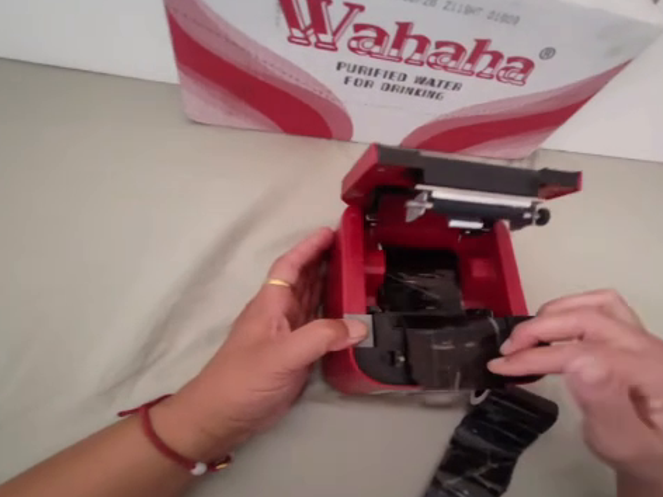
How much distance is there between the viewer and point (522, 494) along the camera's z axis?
276 mm

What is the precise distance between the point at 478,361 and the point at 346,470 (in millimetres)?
135

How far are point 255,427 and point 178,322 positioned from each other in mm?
109

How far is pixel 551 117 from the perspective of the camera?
399 mm

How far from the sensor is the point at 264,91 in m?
0.37

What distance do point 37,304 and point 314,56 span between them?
28.7cm

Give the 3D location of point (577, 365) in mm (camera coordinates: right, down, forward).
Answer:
(101, 63, 166)

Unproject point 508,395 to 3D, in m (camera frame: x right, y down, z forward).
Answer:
(0.121, 0.133, 0.281)

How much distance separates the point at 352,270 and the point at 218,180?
183mm

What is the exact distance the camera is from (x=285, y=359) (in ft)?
0.70

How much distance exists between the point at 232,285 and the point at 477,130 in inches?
11.76

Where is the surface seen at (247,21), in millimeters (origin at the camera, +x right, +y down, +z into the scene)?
(-51, -192, 312)

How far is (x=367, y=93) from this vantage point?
37.2 centimetres

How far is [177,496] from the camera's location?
230 mm

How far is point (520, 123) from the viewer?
1.343 feet

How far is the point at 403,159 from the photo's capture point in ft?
0.72

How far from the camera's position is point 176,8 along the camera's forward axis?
30.9cm

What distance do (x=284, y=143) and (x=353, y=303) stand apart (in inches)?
9.51
